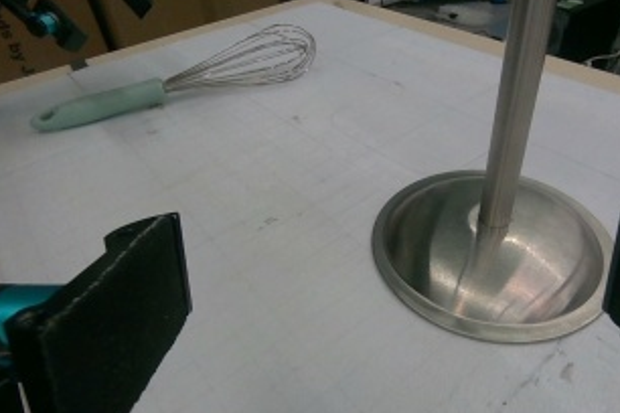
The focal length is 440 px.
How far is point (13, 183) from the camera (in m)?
0.366
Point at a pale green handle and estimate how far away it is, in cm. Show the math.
Location: (90, 108)
Endpoints: (31, 125), (162, 89)
Size in pixels = sqrt((162 - 31)^2 + (125 - 89)^2) = 136 px
True size: about 12.9 cm
Depth = focal length * true size / size in pixels = 440 * 12.9 / 136 = 41.7 cm
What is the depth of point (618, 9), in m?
1.619
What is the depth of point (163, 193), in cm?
34.0
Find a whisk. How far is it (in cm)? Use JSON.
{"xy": [268, 59], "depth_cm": 53.6}
